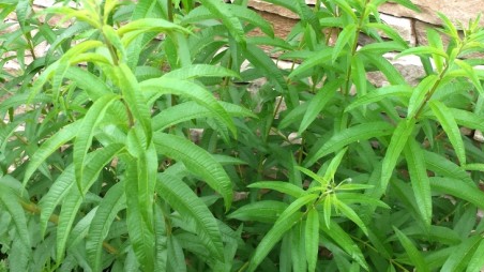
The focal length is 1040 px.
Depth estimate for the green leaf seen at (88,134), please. 965 mm
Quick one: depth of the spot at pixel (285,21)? 1681 mm
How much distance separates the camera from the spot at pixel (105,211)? 1077 mm
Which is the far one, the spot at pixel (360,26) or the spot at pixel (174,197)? The spot at pixel (360,26)
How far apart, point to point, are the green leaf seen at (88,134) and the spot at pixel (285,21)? 755 mm
